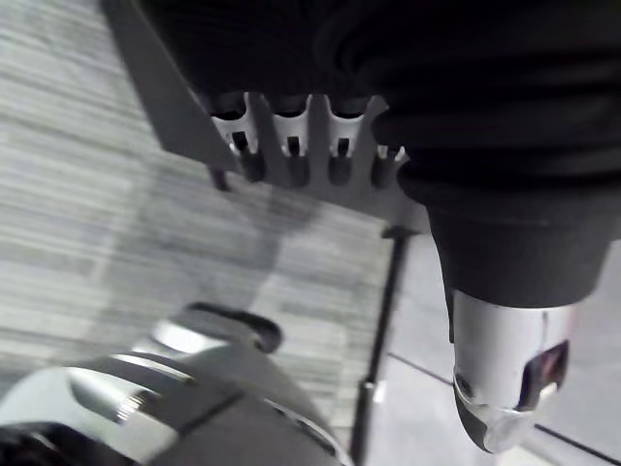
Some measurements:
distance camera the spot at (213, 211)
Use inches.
23.0 inches
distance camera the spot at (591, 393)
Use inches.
11.6 inches
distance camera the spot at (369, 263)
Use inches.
27.5 inches
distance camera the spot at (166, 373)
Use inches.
6.7 inches
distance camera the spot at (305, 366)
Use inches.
24.8 inches
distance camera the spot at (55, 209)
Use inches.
19.5 inches
